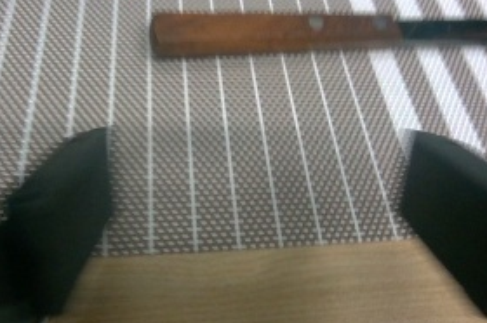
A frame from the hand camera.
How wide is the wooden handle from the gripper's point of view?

0.014 meters

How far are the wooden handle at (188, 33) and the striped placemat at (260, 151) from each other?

0.048 meters

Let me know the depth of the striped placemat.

0.127 meters

